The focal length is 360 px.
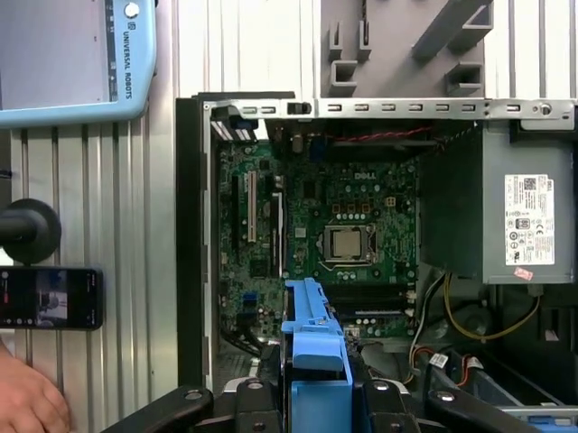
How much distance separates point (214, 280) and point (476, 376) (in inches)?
11.67

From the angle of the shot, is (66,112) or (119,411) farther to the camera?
(119,411)

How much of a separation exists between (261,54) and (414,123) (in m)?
0.250

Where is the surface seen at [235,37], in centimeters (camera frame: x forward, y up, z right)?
(45.7, 23.6, -6.9)

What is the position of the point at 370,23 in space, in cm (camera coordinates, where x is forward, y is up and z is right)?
(44.8, 25.0, 10.3)

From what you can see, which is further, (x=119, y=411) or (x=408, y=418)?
(x=119, y=411)

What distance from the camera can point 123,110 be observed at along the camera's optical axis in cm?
41.8

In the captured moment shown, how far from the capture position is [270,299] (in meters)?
0.440

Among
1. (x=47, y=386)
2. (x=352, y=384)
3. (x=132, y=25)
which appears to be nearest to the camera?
(x=352, y=384)

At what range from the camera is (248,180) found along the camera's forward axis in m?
0.428

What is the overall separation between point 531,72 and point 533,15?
0.241ft

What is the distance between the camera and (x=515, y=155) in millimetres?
302

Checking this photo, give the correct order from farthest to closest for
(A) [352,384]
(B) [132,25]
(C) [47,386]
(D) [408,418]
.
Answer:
1. (C) [47,386]
2. (B) [132,25]
3. (A) [352,384]
4. (D) [408,418]

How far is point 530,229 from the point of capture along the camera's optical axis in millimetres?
302

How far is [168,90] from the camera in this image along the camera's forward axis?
457mm

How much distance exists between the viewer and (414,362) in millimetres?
422

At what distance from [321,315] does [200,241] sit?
149mm

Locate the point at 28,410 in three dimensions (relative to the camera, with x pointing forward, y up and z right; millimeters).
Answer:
(419, -226, -309)

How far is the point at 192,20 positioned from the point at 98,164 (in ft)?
0.730

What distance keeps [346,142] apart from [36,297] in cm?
42.9

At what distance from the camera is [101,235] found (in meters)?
0.459

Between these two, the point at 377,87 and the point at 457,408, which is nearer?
the point at 457,408

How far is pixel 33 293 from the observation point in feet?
1.470
